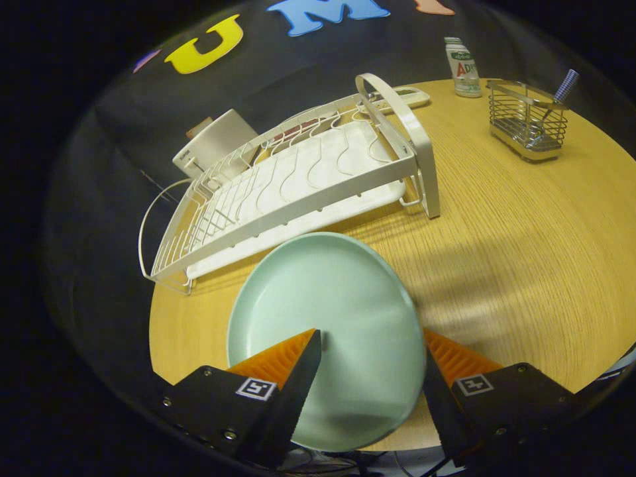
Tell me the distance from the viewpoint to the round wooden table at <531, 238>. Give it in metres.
0.131 metres

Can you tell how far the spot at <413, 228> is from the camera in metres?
0.207 metres

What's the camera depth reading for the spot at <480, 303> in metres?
0.133 metres

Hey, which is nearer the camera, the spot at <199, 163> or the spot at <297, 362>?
The spot at <297, 362>

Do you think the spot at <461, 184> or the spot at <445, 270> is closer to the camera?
The spot at <445, 270>

